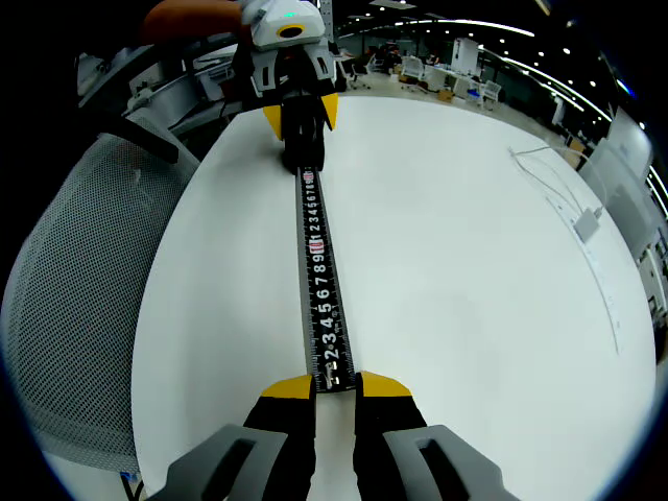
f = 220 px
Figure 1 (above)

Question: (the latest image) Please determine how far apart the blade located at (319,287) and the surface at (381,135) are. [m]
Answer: 0.244 metres.

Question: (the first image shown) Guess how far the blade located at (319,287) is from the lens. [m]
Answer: 0.147 metres.

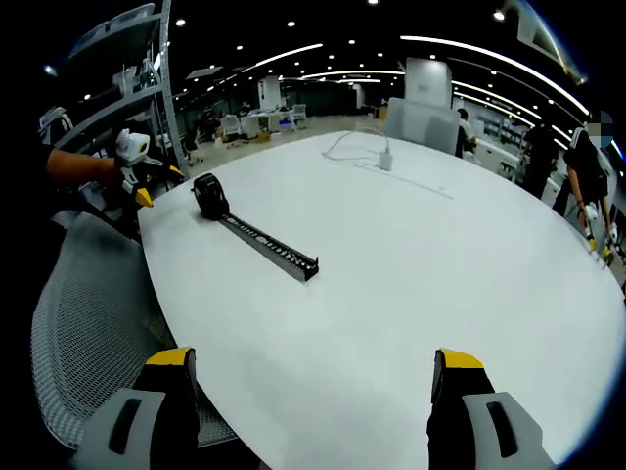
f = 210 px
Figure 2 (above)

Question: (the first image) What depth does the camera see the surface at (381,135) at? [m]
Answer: 0.268 metres.

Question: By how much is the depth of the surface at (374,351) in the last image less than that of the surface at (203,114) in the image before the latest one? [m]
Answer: 0.617 metres.

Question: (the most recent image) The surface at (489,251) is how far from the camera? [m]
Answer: 0.248 metres.

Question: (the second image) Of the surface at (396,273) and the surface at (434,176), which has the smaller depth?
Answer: The surface at (396,273).

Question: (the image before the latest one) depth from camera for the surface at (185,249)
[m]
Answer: 0.174 metres.

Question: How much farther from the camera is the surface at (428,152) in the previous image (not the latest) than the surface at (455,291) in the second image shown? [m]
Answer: 0.036 metres.

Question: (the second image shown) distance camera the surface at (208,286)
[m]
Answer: 0.236 metres.

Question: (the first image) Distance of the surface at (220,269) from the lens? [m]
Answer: 0.161 metres.

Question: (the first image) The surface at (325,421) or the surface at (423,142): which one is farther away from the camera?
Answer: The surface at (423,142).

